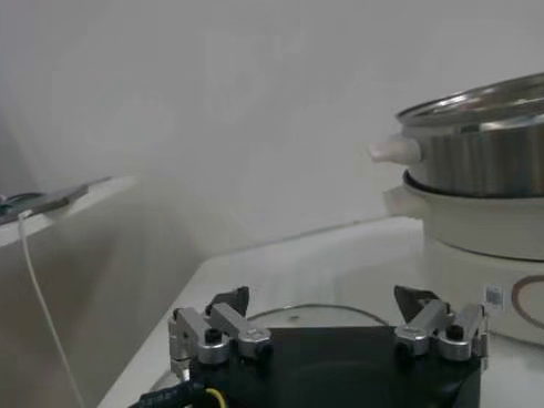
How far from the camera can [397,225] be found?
66.6cm

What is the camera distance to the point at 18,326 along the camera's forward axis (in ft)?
2.974

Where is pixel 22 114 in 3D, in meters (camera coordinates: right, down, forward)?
(-0.496, -0.178, 0.770)

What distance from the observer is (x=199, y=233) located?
788 mm

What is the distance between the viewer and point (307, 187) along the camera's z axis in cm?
73.1

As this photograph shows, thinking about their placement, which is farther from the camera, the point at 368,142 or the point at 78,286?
the point at 78,286

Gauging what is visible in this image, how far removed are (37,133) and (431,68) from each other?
78.3 centimetres

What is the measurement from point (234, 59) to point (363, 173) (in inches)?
12.85

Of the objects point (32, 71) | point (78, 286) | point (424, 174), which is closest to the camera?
point (424, 174)

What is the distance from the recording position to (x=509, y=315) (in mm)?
298

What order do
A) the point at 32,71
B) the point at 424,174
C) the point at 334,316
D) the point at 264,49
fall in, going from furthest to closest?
1. the point at 32,71
2. the point at 264,49
3. the point at 334,316
4. the point at 424,174

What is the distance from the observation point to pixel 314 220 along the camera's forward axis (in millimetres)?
748

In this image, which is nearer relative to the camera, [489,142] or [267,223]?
[489,142]

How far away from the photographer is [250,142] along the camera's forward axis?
0.721 meters

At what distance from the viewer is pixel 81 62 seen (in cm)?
72.6

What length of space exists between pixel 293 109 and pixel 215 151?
17.5 centimetres

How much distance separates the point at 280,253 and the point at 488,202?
457 millimetres

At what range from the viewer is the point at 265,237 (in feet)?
2.532

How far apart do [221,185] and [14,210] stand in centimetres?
36.5

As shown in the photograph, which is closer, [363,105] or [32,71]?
[363,105]

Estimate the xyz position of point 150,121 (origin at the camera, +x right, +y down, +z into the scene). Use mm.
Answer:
(-237, -162, 738)

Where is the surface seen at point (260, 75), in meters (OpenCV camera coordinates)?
(-0.019, -0.238, 0.685)

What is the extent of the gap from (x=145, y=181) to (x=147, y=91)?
6.99 inches
